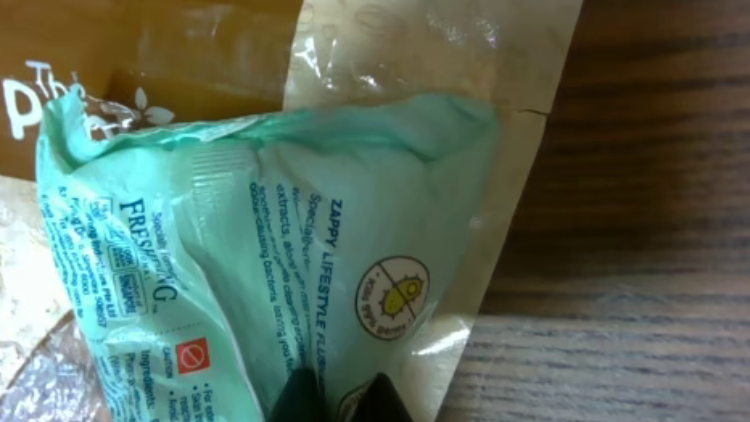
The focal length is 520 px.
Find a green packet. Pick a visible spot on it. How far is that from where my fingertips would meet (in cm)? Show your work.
Where the fingertips would meet: pixel (354, 399), depth ≈ 9.5 cm
Green packet: pixel (258, 234), depth ≈ 7.7 cm
Ahead = object depth − fingertip depth = 7.7 − 9.5 = -1.8 cm
Right of the fingertips ≈ -1.4 cm
Down from the fingertips ≈ -3.1 cm
Total distance = √(ahead² + right² + down²) = √((-1.8)² + (-1.4)² + (-3.1)²) = 3.8 cm
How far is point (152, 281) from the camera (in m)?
0.083
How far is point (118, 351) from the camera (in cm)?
8.5
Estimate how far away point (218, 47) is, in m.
0.092
